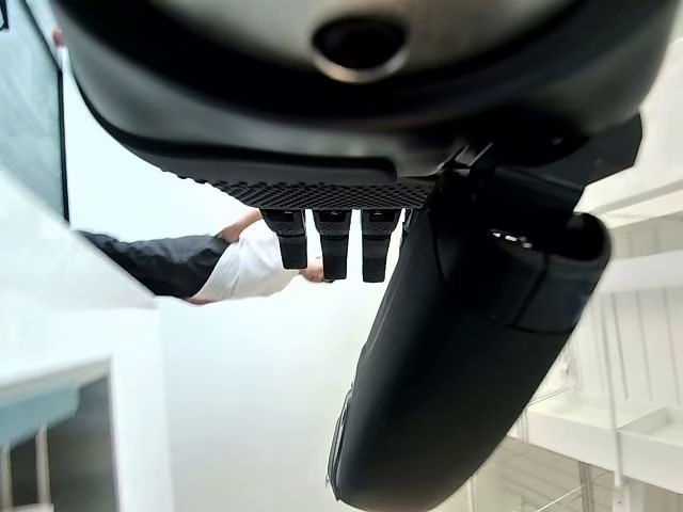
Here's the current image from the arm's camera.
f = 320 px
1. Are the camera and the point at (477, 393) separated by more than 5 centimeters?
Yes
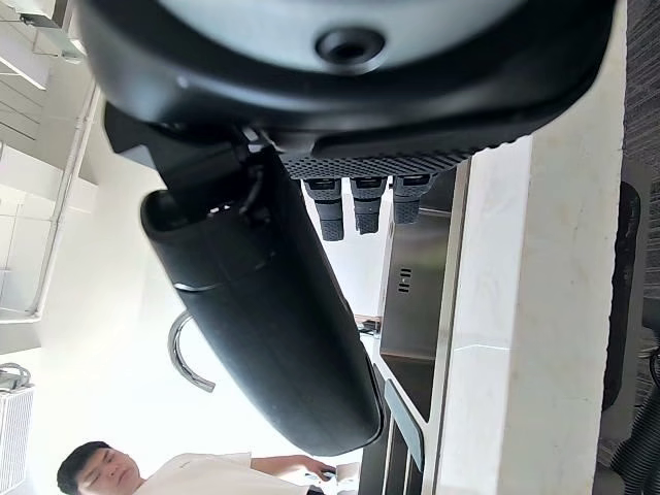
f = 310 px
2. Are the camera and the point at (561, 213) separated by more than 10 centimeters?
Yes
